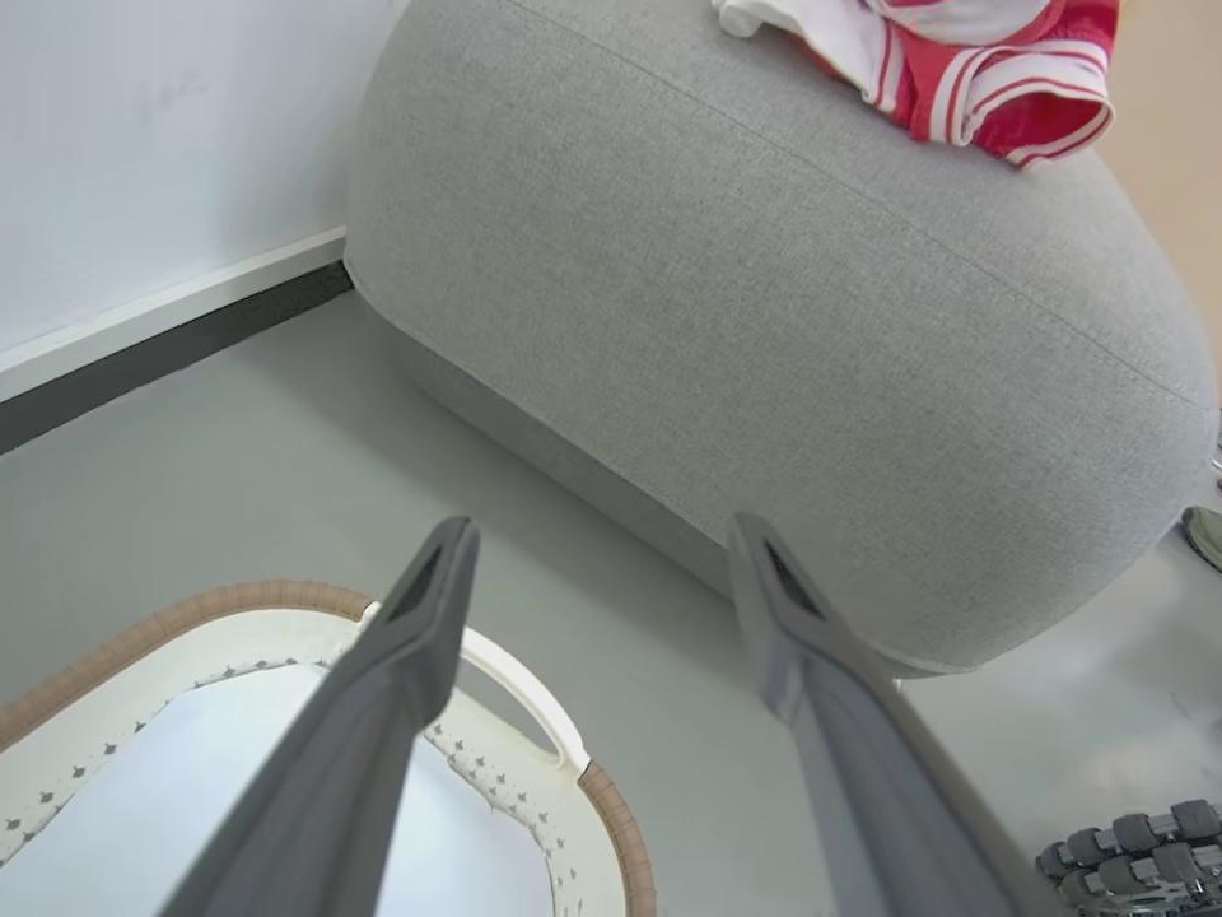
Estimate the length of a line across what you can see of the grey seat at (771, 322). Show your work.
Real span ≈ 53.2 cm
Edges: (357, 157), (1193, 490)
Apparent span = √((1193 − 357)² + (490 − 157)²) = 900 px
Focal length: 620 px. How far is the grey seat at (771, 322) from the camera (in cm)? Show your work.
Depth = focal length × real span ÷ apparent span = 620 × 53.2 ÷ 900 = 36.6 cm
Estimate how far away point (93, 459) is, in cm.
42.9
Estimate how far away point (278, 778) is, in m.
0.061
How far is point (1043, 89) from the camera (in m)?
0.295
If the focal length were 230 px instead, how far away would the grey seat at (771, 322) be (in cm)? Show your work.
Depth = focal length × real span ÷ apparent span = 230 × 53.2 ÷ 900 = 13.6 cm
